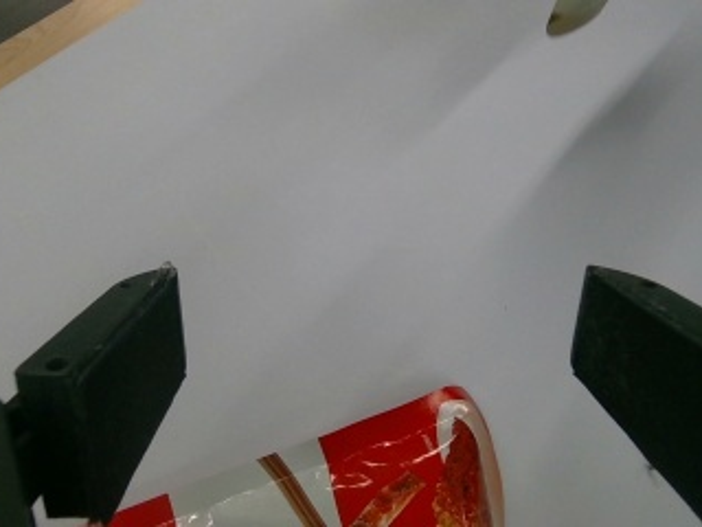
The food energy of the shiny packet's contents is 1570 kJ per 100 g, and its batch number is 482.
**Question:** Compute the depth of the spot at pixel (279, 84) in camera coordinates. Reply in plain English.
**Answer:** I'd say 11.4 inches.

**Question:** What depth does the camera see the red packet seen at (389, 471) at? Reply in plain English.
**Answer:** I'd estimate 6.4 inches.

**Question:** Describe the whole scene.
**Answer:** Two black gripper jaws reach in from the left and right above a plain white surface. A glossy packet in red, white and brown lies partly in view at the bottom, and the tip of a pale object shows at the top right. A strip of light wood and a dark area are visible in the top left corner.

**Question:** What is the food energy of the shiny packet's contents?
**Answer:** 1570 kJ per 100 g

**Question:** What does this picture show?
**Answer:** A close view from a gripper with two dark jaws over a white surface, with part of a shiny red and white packet at the bottom.

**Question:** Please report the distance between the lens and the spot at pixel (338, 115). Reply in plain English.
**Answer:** It's roughly 10.8 inches from the lens.

